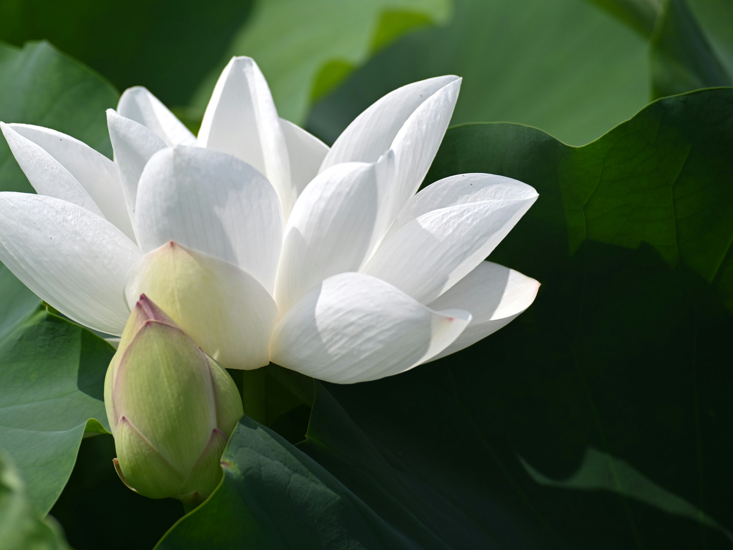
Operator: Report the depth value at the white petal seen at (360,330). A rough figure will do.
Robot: 34 cm.
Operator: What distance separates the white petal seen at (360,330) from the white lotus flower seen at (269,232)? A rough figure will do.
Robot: 5 cm.
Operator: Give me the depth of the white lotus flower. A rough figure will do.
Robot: 35 cm.
